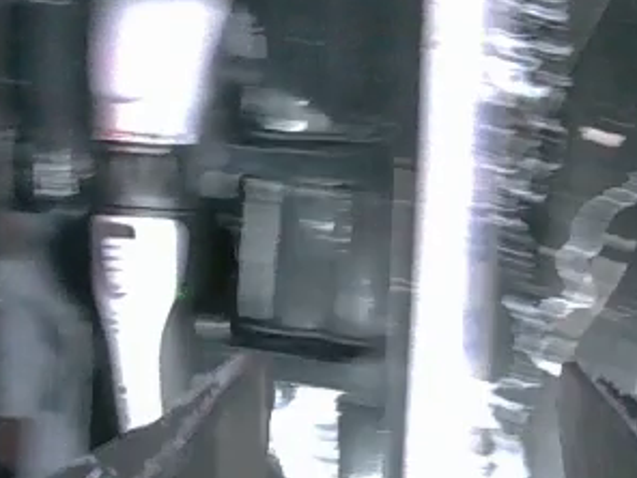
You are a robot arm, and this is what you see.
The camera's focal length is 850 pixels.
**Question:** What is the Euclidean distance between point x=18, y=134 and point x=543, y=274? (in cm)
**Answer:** 17.5 cm

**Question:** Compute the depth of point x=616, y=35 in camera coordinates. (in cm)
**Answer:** 25.3 cm

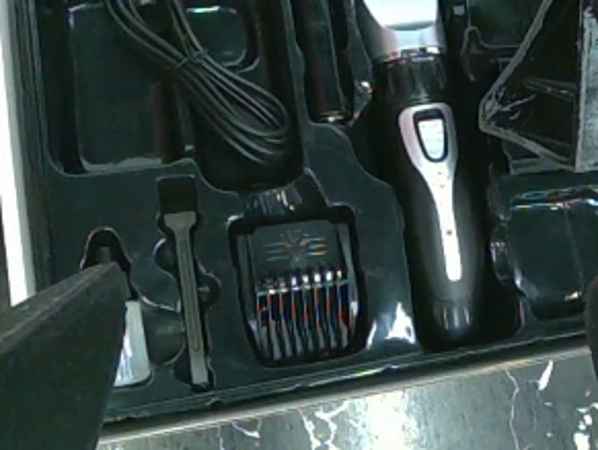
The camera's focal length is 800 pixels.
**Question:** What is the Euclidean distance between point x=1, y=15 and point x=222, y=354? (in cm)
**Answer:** 15.7 cm

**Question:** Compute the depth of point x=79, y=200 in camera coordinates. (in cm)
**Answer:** 31.9 cm

